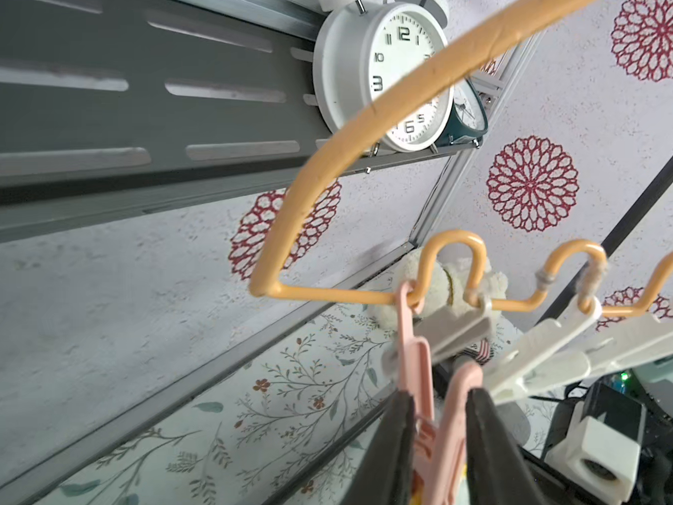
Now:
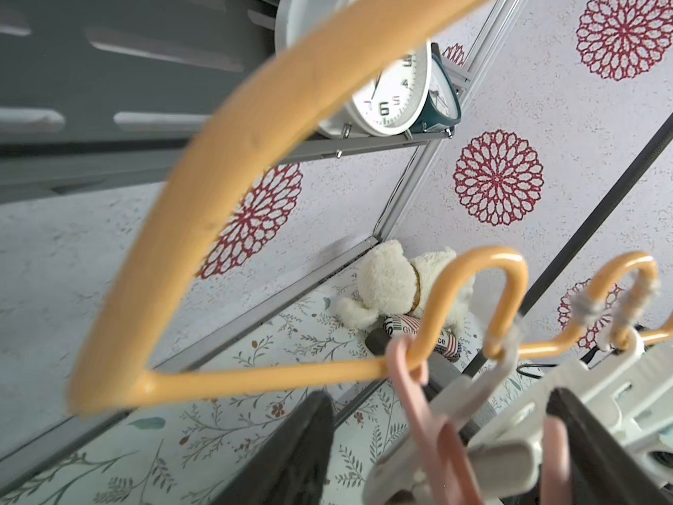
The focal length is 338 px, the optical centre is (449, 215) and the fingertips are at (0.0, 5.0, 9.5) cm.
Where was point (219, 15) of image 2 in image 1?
[268, 56]
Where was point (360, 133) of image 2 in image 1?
[387, 150]
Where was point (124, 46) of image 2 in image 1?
[194, 88]
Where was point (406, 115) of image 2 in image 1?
[431, 131]
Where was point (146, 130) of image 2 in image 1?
[208, 157]
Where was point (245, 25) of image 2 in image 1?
[288, 62]
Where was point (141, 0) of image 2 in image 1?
[206, 51]
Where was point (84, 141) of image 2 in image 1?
[164, 170]
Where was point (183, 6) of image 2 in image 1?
[238, 52]
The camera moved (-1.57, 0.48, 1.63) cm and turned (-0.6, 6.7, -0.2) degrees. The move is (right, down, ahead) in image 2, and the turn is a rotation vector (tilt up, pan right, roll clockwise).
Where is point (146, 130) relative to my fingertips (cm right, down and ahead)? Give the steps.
Same point in image 1: (208, 157)
Lens distortion: small
Corrected for the turn = (208, 157) rotated by (0.6, -6.7, 0.2) degrees = (142, 146)
Parallax in y = 146 − 130 = 16 px
Pixels from centre = 146 − 215 = -69 px
Depth = (focal length × move down − pixels from centre × move ahead) / parallax = (338 × 0.48 − (-69) × 1.63) / 16 = (162.24 − (-112.47)) / 16 = 274.71 / 16 = 17.2 cm
Right of the camera ≈ -15.4 cm
Down from the camera ≈ -4.1 cm
From the fingertips = (right, down, depth) − fingertips = (-15.4, -4.1, 17.2) − (0.0, 5.0, 9.5) = (-15.4, -9.1, 7.7) cm
Between the fingers? no
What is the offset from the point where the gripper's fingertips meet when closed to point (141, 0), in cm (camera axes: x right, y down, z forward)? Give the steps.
Same point in image 1: (206, 51)
Lens distortion: small
Corrected for the turn = (206, 51) rotated by (0.6, -6.7, 0.2) degrees = (139, 29)
Parallax in y = 29 − 0 = 29 px
Pixels from centre = 29 − 215 = -186 px
Depth = (focal length × move down − pixels from centre × move ahead) / parallax = (338 × 0.48 − (-186) × 1.63) / 29 = (162.24 − (-303.18)) / 29 = 465.42 / 29 = 16.0 cm
Right of the camera ≈ -14.6 cm
Down from the camera ≈ -9.6 cm
From the fingertips = (right, down, depth) − fingertips = (-14.6, -9.6, 16.0) − (0.0, 5.0, 9.5) = (-14.6, -14.6, 6.5) cm
Between the fingers? no
